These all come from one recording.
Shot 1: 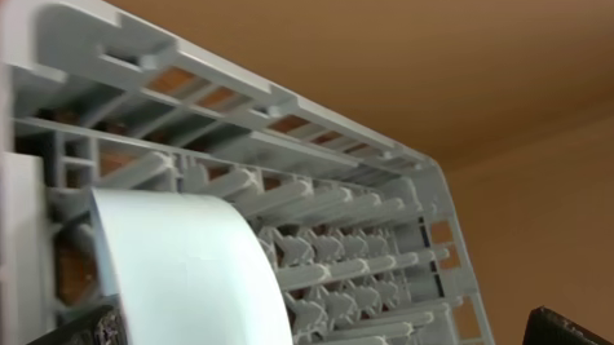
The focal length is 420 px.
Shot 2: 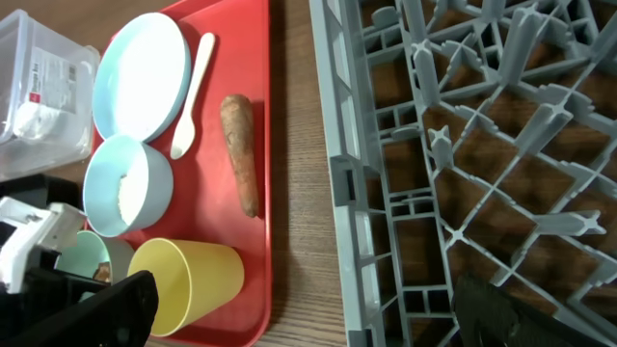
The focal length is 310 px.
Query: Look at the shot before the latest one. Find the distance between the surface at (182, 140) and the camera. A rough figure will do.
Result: 0.28 meters or so.
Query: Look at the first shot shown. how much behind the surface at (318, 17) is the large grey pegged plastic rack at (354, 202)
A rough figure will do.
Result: 0.11 meters.
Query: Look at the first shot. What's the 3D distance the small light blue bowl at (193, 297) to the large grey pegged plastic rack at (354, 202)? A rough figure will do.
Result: Around 0.31 meters.
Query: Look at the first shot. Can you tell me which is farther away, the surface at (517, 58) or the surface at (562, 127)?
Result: Looks like the surface at (562, 127).
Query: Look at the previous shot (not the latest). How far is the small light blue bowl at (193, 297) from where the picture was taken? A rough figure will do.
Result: It's roughly 0.12 meters from the lens.
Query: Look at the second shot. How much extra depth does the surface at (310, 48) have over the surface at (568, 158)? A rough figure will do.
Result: About 0.11 meters.
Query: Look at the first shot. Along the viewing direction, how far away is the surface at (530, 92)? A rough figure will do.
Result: It's about 0.49 meters away.
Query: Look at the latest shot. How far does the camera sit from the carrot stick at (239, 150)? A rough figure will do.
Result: Depth: 0.31 meters.
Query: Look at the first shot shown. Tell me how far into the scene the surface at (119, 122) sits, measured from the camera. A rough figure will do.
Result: The surface at (119, 122) sits about 0.24 meters away.
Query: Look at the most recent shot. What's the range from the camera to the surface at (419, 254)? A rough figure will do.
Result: About 0.24 meters from the camera.
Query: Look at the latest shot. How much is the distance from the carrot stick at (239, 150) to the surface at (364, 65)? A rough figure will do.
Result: The distance is about 0.14 meters.
